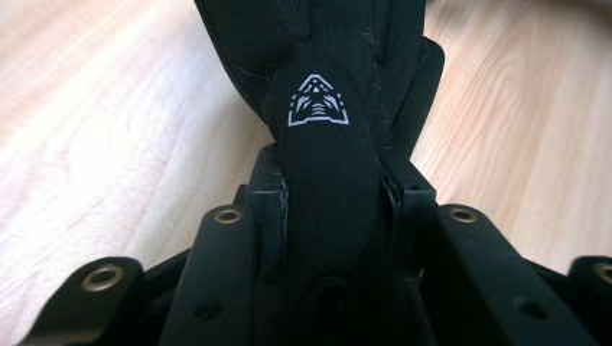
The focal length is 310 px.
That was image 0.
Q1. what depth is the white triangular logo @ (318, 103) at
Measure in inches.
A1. 3.6

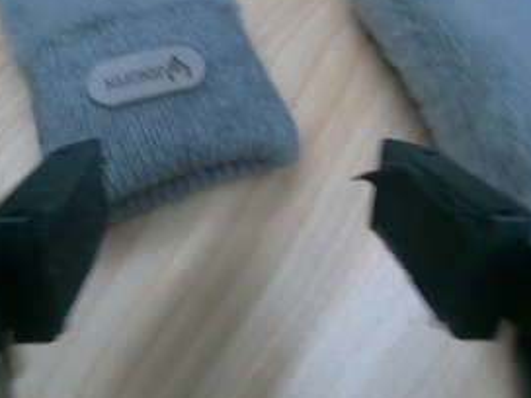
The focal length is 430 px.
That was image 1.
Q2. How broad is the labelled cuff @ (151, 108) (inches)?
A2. 3.2

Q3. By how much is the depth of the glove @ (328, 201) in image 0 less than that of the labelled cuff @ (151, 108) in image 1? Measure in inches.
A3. 2.3

